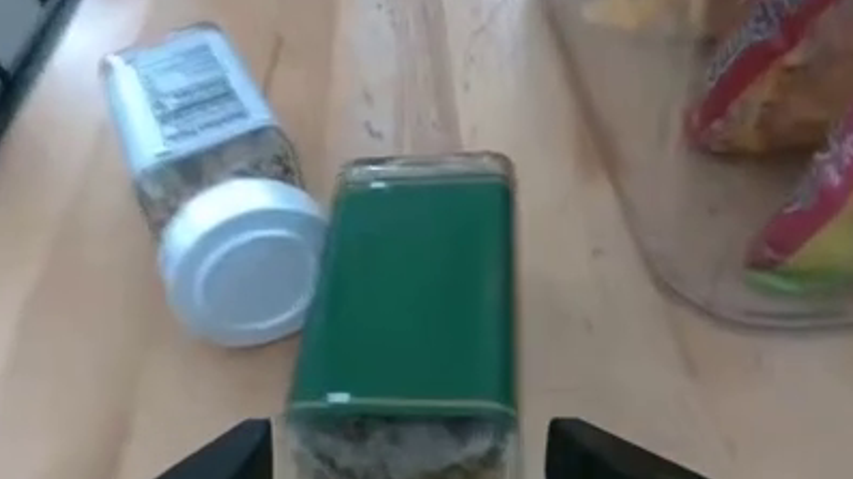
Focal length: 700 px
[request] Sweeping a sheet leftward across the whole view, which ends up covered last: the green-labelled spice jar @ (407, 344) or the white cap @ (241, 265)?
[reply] The white cap
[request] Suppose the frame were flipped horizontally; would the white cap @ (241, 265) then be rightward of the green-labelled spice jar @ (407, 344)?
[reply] Yes
